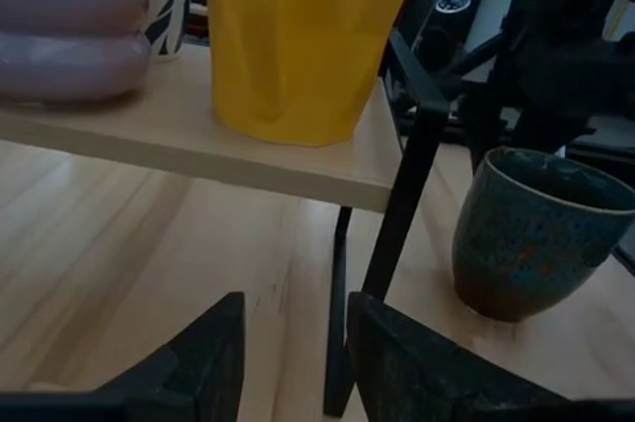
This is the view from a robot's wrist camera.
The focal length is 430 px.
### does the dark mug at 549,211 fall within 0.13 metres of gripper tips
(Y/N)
N

